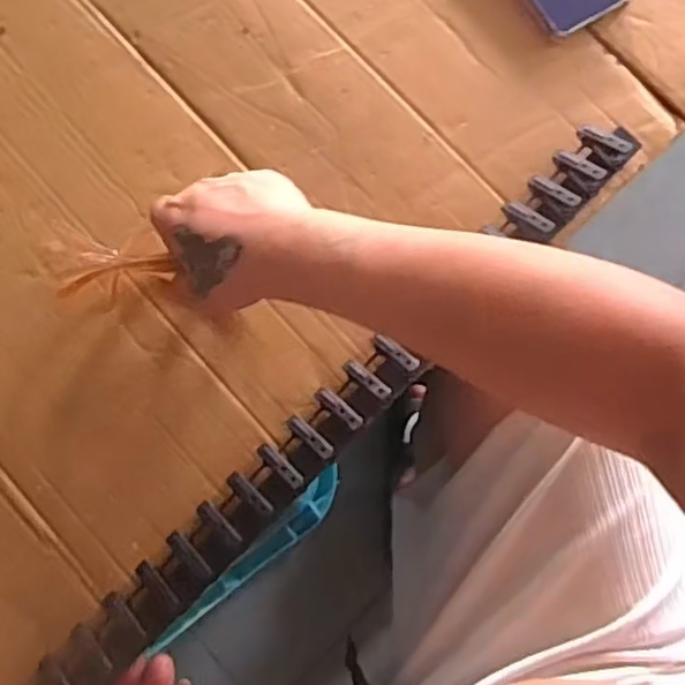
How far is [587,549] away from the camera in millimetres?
510

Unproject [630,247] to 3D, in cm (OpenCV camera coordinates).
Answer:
(36.9, -12.2, 93.5)

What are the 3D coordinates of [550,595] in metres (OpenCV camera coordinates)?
(0.147, 0.179, 0.515)

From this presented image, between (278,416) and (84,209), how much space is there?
0.21 m

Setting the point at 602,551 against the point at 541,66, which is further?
the point at 541,66

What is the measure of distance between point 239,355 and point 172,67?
0.23 m

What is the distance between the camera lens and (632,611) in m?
0.50

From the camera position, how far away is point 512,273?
0.35m

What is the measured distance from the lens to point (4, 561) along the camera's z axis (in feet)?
1.57

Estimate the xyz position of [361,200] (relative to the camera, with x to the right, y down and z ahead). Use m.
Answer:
(0.014, -0.106, 0.542)

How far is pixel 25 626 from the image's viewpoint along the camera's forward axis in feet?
1.53

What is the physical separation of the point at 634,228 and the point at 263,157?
57.7 centimetres

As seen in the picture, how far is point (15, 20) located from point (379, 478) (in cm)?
61.5

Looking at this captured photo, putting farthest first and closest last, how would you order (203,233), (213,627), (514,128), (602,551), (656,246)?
1. (656,246)
2. (213,627)
3. (514,128)
4. (602,551)
5. (203,233)

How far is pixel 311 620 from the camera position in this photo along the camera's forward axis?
0.89m

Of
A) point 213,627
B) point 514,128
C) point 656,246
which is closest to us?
point 514,128

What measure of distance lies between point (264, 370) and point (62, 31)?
0.31 meters

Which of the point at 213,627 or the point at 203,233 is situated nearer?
the point at 203,233

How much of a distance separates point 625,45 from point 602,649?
45.0cm

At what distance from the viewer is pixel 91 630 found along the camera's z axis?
0.47 meters

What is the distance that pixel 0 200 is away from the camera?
542 mm

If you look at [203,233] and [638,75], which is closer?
[203,233]

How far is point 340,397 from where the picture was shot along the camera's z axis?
50.7 centimetres
